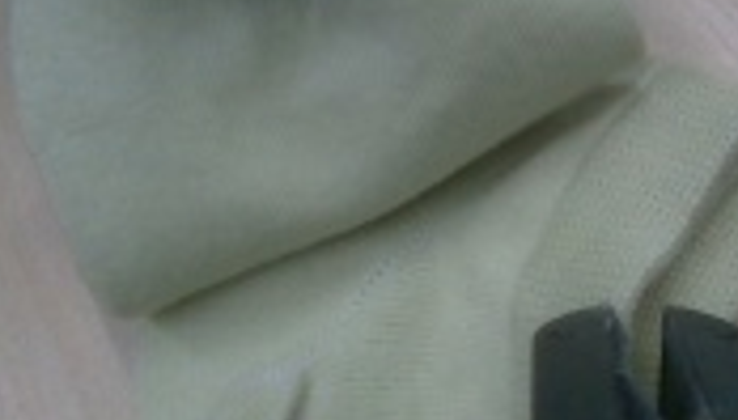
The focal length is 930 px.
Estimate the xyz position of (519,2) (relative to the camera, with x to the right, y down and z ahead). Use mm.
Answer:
(20, -27, 121)

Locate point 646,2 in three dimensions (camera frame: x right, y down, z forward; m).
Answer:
(0.046, -0.035, 0.152)

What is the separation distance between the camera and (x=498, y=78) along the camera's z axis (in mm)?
125

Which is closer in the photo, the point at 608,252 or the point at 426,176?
the point at 608,252

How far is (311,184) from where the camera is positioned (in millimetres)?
132

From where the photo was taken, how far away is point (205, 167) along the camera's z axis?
135 mm

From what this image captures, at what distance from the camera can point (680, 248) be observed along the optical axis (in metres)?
0.107

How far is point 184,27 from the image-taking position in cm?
13.2

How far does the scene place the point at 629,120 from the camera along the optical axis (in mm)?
127

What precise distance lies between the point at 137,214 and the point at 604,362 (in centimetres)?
7.7

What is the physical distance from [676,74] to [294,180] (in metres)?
0.056

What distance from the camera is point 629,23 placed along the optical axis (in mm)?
120

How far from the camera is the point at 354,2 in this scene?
12.2cm

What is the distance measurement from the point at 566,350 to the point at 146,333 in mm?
80

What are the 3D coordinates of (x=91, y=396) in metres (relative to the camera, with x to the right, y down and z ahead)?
(-0.040, 0.028, 0.144)

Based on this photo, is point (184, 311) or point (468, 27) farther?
point (184, 311)

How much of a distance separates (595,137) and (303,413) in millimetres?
57

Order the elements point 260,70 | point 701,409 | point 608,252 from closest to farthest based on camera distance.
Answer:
point 701,409
point 608,252
point 260,70

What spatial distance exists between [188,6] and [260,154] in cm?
2.1

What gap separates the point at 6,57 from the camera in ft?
0.616

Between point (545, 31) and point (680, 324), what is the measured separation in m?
0.049

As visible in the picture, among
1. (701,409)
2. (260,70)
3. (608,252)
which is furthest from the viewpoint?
(260,70)
